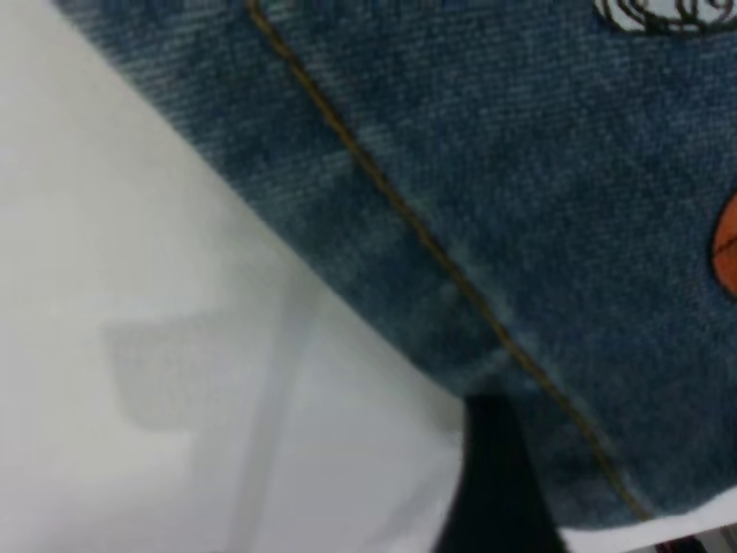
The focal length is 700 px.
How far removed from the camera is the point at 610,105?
0.299 ft

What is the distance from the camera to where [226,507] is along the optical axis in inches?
5.28

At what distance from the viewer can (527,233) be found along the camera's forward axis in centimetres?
9.8

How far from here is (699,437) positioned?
11.9cm

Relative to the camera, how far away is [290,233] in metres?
0.095

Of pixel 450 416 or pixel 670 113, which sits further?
pixel 450 416

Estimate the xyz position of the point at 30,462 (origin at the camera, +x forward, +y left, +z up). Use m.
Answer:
(0.122, 0.059, -0.031)

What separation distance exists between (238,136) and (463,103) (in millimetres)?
28

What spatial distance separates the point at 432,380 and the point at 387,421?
0.017 m

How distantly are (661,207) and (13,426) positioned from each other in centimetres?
10.7

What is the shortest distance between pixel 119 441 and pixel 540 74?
9.0 cm

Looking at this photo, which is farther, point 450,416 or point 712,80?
point 450,416

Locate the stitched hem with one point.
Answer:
(438, 255)

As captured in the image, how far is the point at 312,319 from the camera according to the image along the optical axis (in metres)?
0.112

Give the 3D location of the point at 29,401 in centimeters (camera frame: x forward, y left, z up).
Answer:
(11.5, 5.6, -1.9)

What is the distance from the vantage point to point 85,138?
0.300 feet

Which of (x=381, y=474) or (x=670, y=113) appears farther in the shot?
(x=381, y=474)

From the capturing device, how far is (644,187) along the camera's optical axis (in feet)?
0.318
